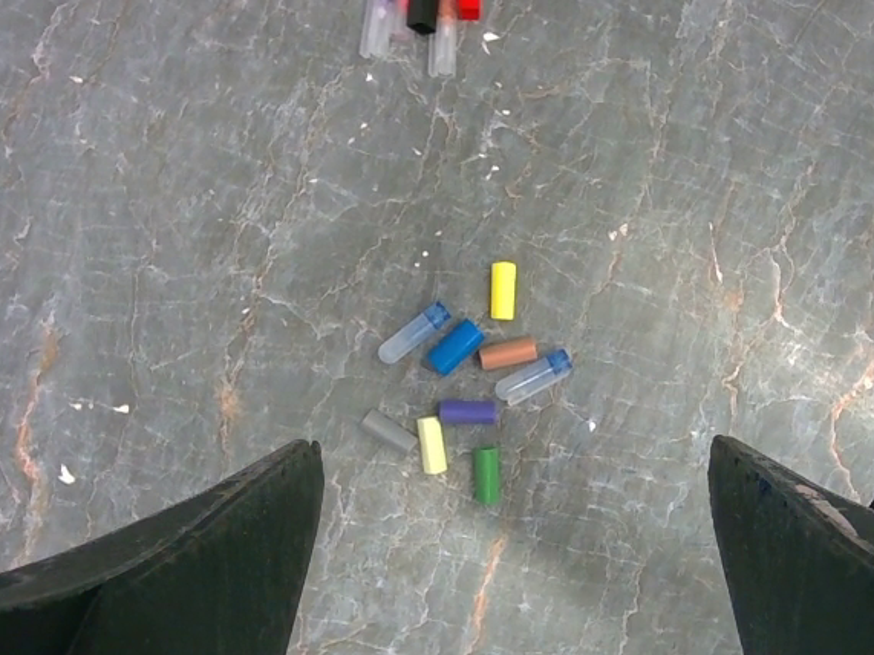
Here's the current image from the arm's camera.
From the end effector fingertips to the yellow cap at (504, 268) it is 22.2 cm.
